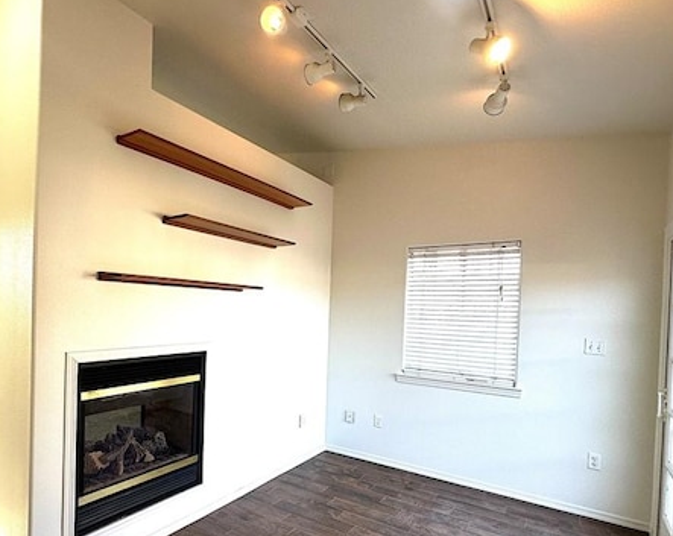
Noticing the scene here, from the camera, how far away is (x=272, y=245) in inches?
129

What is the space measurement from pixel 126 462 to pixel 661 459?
341 centimetres

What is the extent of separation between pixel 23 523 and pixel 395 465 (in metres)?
2.97

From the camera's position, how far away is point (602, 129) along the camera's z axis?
11.1ft

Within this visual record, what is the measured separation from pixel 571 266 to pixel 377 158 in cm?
184

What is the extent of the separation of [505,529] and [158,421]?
2.42 meters

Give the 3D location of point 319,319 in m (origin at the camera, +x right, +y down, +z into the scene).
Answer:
(-0.18, 0.51, 4.08)

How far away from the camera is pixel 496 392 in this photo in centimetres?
357

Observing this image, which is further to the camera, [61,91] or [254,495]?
[254,495]

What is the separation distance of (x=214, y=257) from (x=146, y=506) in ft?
5.24

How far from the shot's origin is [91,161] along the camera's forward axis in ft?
6.66

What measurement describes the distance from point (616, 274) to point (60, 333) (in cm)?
359

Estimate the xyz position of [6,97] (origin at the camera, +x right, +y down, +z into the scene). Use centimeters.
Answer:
(-160, -82, 194)

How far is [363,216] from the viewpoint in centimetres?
419

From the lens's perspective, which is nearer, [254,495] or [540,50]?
[540,50]

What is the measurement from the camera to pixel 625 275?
3.32m

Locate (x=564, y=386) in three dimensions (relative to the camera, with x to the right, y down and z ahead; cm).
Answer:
(168, 91, 339)

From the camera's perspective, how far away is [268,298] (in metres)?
3.37

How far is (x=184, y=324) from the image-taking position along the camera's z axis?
2546 mm

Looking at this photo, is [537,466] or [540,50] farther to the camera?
[537,466]

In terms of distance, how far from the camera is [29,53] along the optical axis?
1.86 metres

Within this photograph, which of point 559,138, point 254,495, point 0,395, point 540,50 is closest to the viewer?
point 0,395

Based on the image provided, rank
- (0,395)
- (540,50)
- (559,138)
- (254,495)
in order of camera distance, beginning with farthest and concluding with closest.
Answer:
(559,138) > (254,495) > (540,50) > (0,395)
